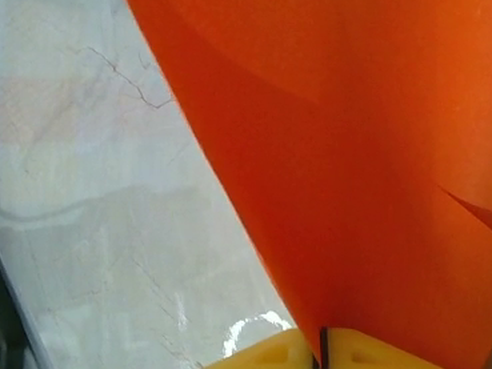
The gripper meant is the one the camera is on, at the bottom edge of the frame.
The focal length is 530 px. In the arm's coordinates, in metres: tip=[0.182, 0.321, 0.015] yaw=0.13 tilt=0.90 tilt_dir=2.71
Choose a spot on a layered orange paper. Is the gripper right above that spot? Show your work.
Layered orange paper: at (348, 1)
Spot straight below the gripper: (348, 347)
Offset right in the picture ≈ 0.013 m
Offset up in the picture ≈ 0.059 m
Picture right, in the arm's axes = (cos(yaw), sin(yaw)) = (cos(0.13), sin(0.13)) = (0.992, 0.130)
Picture up, in the arm's axes = (-sin(yaw), cos(yaw)) = (-0.130, 0.992)
Move = offset right · picture right + offset up · picture up = 0.013 · (0.992, 0.130) + 0.059 · (-0.130, 0.992) = (0.005, 0.060) m
Target = tip + move = (0.182, 0.321) + (0.005, 0.060) = (0.187, 0.381) m
Length of the move = √(0.005² + 0.060²) = 0.060 m
Lined up (within 0.02 m)? 0.060 ≥ 0.02, so no
